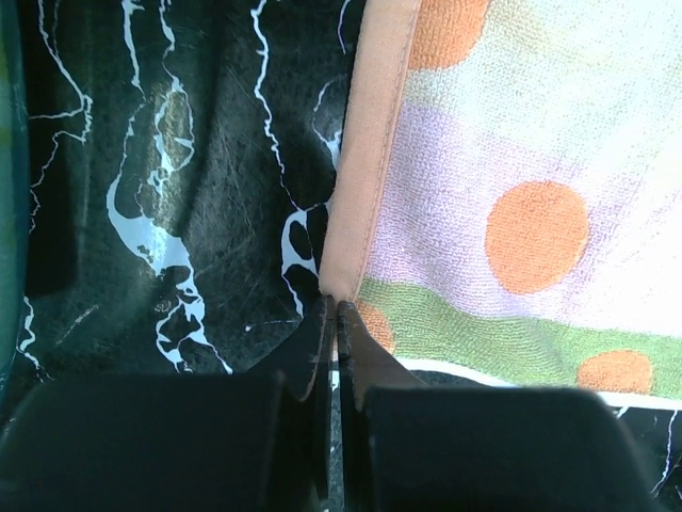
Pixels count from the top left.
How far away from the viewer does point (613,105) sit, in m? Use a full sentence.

In camera coordinates, point (613,105) has a depth of 0.136 meters.

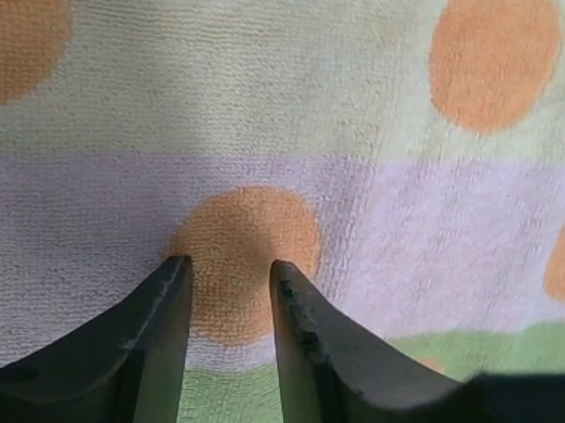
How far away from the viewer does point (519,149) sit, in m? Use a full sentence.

In camera coordinates, point (519,149) has a depth of 0.178 meters.

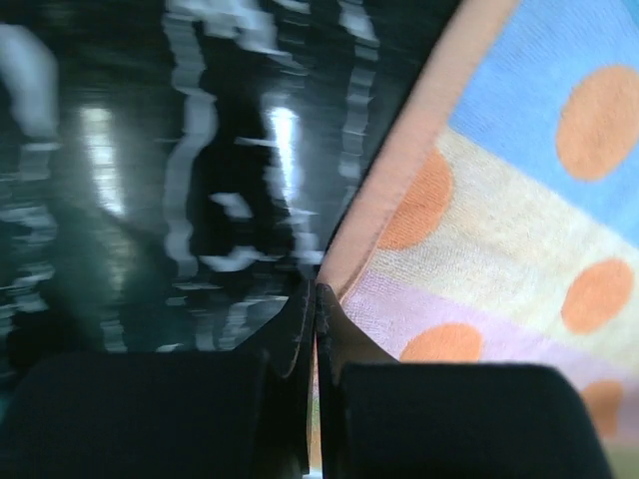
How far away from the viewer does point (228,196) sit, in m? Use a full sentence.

In camera coordinates, point (228,196) has a depth of 0.128 meters.

